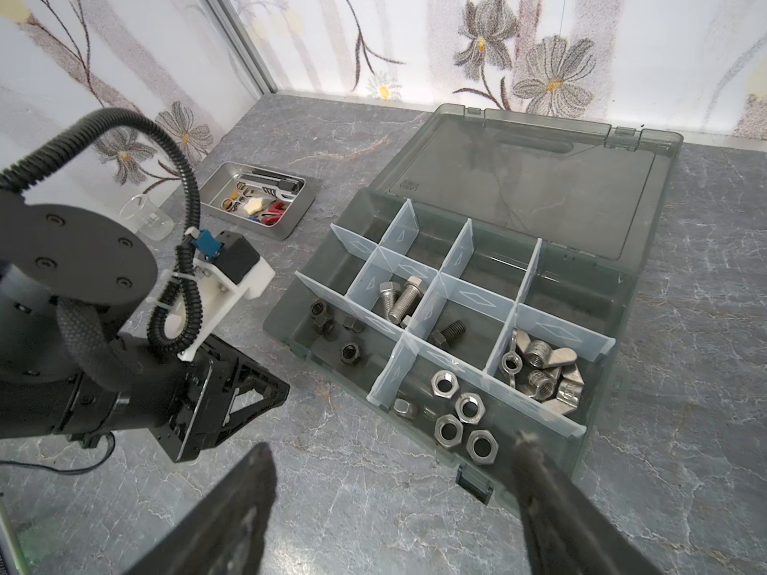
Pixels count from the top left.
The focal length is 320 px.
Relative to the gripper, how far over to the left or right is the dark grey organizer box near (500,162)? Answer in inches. The lateral offset of the dark grey organizer box near (500,162) from the gripper fingertips is 5.6 inches right.
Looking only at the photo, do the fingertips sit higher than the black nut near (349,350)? No.
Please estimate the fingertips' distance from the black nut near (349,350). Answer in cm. The gap between the jaw tips and the black nut near (349,350) is about 25.5 centimetres.
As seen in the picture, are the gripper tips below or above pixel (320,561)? In the picture, the gripper tips are above pixel (320,561).
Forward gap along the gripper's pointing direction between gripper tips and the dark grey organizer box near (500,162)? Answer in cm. The axial distance from the jaws to the dark grey organizer box near (500,162) is 37.5 centimetres.
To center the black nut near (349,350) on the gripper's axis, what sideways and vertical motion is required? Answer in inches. Aligning the claw with the black nut near (349,350) in the end effector's frame takes 1.7 inches left and 5.1 inches down.
